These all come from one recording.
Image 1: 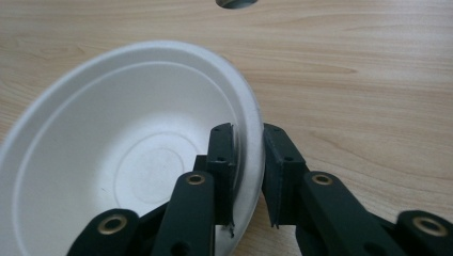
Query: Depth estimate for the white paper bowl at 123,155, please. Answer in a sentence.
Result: The depth of the white paper bowl at 123,155 is 161 millimetres.
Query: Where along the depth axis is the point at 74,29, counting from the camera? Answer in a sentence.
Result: The distance from the camera to the point at 74,29 is 269 millimetres.
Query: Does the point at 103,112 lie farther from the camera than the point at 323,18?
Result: no
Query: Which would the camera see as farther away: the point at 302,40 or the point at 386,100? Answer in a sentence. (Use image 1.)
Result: Depth comparison of the point at 302,40 and the point at 386,100: the farther is the point at 302,40.
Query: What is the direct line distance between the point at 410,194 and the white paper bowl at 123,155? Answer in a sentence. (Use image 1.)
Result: The estimated distance from the white paper bowl at 123,155 to the point at 410,194 is 173 millimetres.
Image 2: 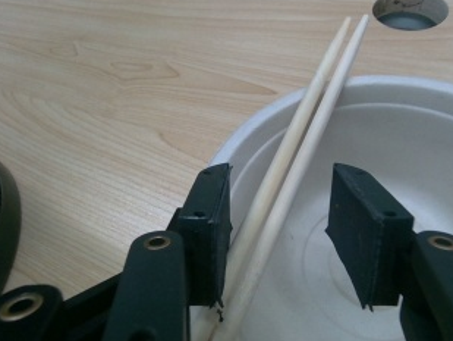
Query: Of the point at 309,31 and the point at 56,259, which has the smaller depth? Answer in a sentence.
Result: Comparing the point at 309,31 and the point at 56,259, the smaller distance from the camera belongs to the point at 56,259.
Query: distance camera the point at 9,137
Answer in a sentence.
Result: The point at 9,137 sits 231 millimetres from the camera.
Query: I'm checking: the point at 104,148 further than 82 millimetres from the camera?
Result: yes
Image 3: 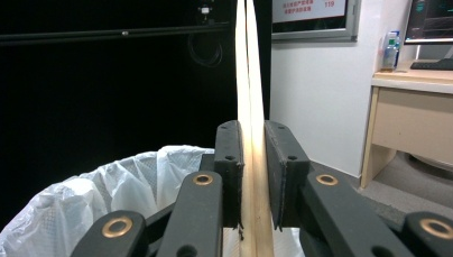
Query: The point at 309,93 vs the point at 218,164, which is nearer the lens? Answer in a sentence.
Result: Out of the point at 309,93 and the point at 218,164, closest to the camera is the point at 218,164.
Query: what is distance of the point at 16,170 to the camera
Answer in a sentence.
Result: The z-distance from the camera to the point at 16,170 is 1075 millimetres.
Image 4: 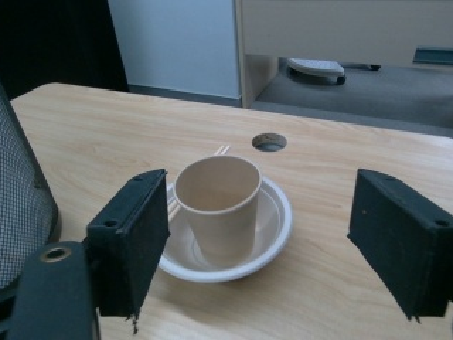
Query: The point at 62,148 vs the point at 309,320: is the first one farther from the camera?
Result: yes
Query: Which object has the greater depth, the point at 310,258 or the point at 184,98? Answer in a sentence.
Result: Measured from the camera, the farther of the point at 310,258 and the point at 184,98 is the point at 184,98.
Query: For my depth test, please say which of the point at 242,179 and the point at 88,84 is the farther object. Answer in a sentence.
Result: Between the point at 242,179 and the point at 88,84, the one lying at greater depth is the point at 88,84.
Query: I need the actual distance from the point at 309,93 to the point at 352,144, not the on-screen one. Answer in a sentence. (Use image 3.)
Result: The Euclidean distance from the point at 309,93 to the point at 352,144 measures 420 millimetres.
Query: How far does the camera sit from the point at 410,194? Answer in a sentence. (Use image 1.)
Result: Judging by eye, the point at 410,194 is 120 millimetres from the camera.
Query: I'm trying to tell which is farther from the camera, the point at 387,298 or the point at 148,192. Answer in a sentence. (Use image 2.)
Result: Between the point at 387,298 and the point at 148,192, the greater distance from the camera belongs to the point at 148,192.
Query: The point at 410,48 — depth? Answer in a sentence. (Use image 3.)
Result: Looking through the camera, the point at 410,48 is about 1571 millimetres away.
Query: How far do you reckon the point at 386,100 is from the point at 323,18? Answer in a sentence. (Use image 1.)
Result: The Euclidean distance from the point at 386,100 to the point at 323,18 measures 98 millimetres.
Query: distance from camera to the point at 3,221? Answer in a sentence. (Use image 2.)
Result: The picture puts the point at 3,221 at a depth of 175 millimetres.
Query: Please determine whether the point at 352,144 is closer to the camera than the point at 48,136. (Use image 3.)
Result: no
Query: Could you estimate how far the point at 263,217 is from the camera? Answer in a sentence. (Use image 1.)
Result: The range from the camera to the point at 263,217 is 126 millimetres.
